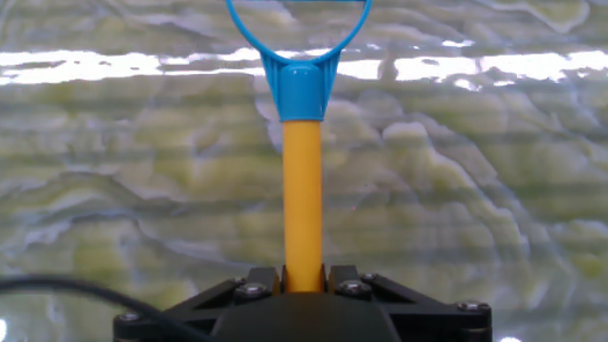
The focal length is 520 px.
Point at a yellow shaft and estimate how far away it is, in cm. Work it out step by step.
Pixel: (302, 138)
Edges: (284, 207), (321, 206)
Apparent size = sqrt((321 - 284)^2 + (207 - 206)^2) = 37 px
True size ≈ 1.1 cm
Distance from the camera = focal length * true size / apparent size = 520 * 1.1 / 37 = 15.5 cm
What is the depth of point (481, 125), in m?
0.38
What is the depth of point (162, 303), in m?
0.32
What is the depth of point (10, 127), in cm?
36.0
